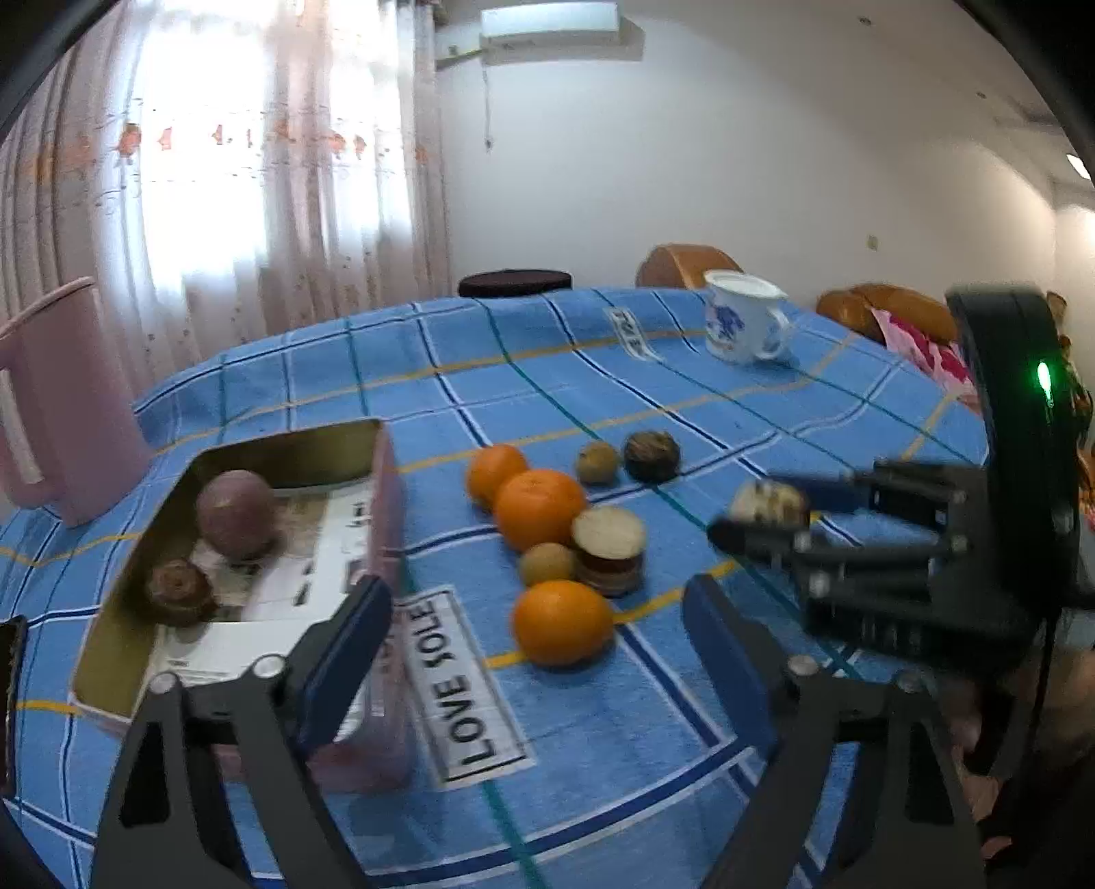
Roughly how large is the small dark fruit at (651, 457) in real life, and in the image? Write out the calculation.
Actual size ≈ 3.8 cm
Opposite edges: (623, 457), (680, 457)
Apparent size = 680 - 623 = 57 px
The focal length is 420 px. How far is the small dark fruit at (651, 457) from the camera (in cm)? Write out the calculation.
Depth = focal length · actual size / apparent size = 420 · 3.8 / 57 = 28.0 cm
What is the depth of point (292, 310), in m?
1.183
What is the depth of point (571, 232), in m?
2.262
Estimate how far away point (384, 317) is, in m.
0.425
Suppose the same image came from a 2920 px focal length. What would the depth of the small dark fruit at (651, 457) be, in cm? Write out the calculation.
Depth = focal length · actual size / apparent size = 2920 · 3.8 / 57 = 194.7 cm
